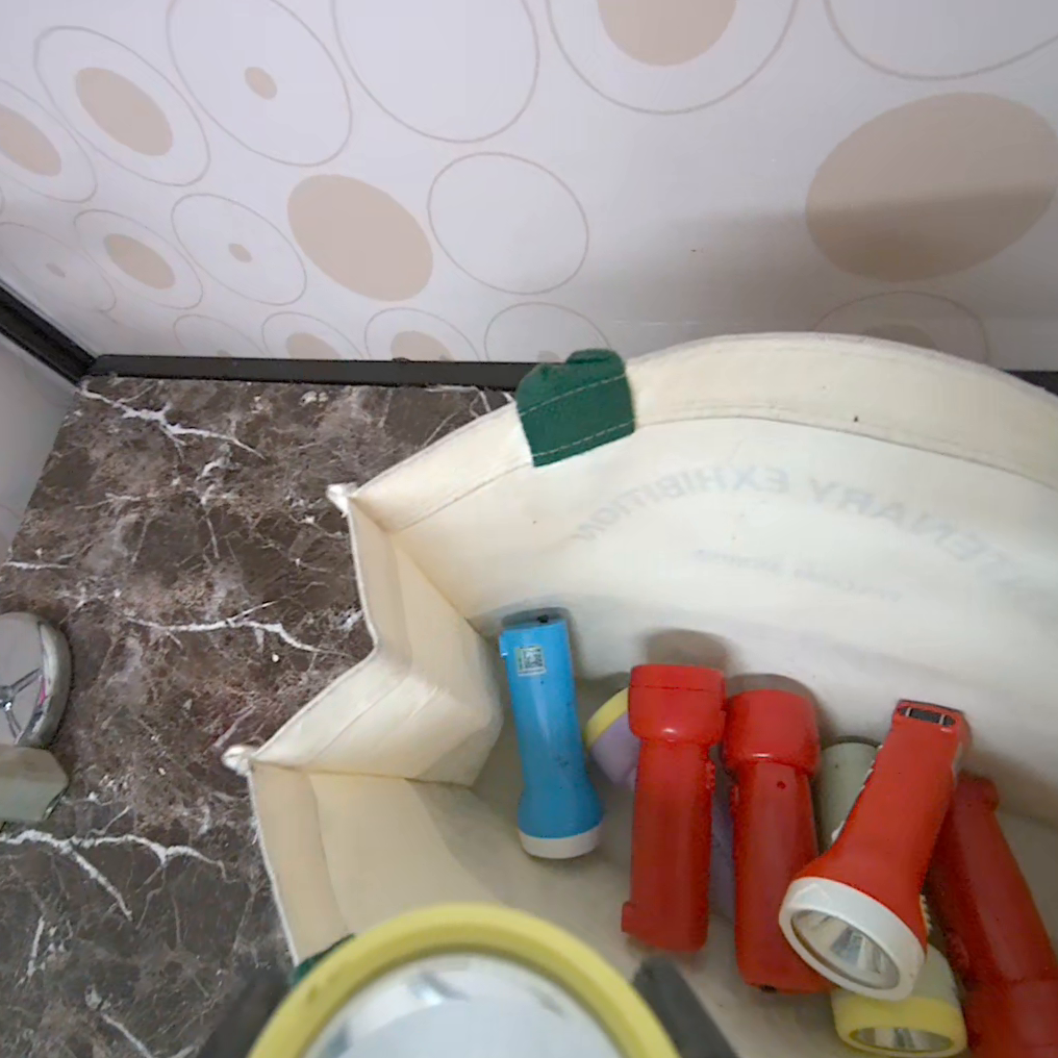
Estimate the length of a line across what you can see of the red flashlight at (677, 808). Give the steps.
Actual size ≈ 3.4 cm
Opposite edges: (634, 807), (710, 809)
Size in pixels = √((710 - 634)² + (809 - 807)²) = 76 px
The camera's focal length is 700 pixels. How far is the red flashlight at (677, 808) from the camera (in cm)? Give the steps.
Depth = focal length · actual size / size in pixels = 700 · 3.4 / 76 = 31.3 cm
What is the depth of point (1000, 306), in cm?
37.8
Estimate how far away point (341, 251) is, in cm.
49.7
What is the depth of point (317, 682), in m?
0.50
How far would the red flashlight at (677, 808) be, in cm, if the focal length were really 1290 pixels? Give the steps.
Depth = focal length · actual size / size in pixels = 1290 · 3.4 / 76 = 57.7 cm
